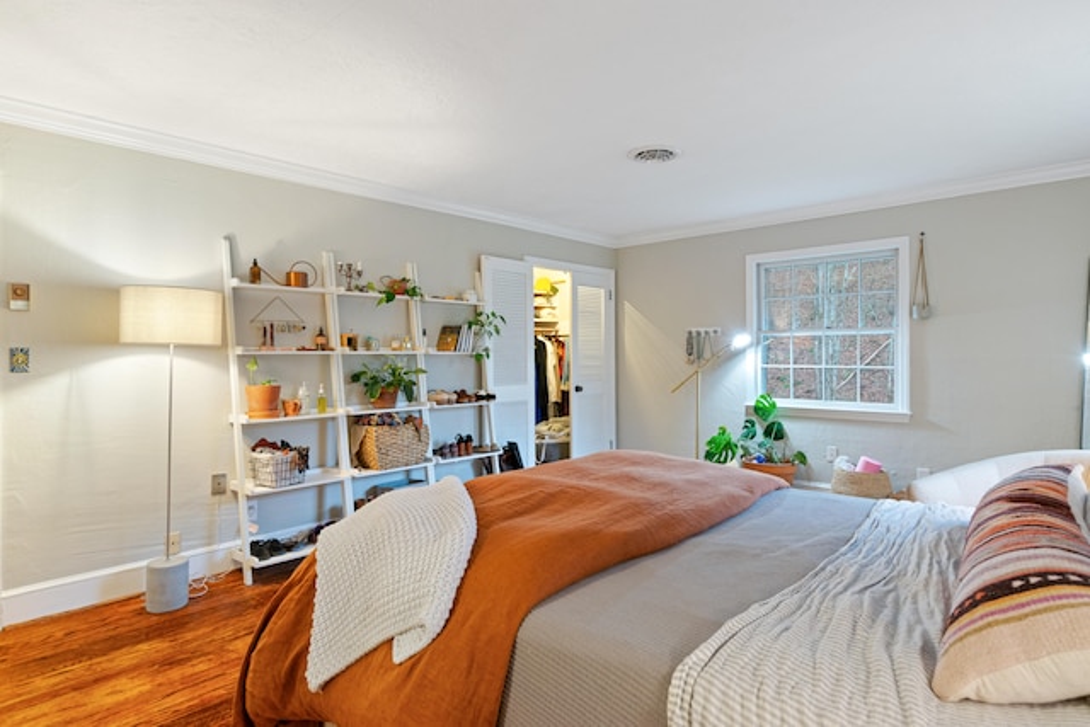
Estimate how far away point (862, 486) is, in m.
3.938
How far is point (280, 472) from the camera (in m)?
3.299
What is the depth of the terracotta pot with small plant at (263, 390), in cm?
334.8
